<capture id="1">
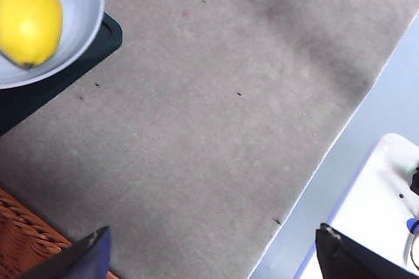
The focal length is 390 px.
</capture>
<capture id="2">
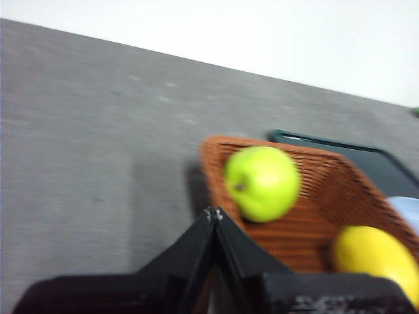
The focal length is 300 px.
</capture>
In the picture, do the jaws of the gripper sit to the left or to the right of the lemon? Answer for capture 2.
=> left
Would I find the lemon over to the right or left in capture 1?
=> left
